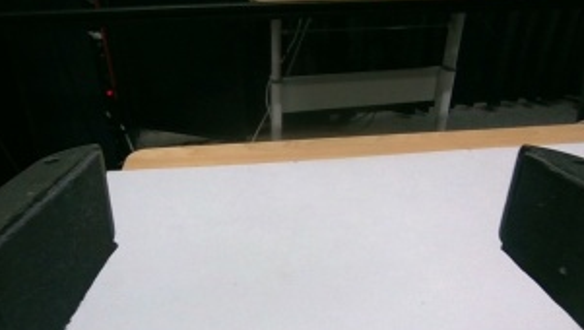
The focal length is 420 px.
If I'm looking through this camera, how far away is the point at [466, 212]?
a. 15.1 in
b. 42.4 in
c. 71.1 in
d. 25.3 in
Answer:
a
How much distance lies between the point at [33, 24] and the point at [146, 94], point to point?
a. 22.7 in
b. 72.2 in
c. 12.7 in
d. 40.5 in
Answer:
d
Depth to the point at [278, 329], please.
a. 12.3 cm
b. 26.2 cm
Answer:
b
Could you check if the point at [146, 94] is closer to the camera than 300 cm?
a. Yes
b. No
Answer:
a
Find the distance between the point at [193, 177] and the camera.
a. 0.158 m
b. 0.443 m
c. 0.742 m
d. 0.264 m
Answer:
b
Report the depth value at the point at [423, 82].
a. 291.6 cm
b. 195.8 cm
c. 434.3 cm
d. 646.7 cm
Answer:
b
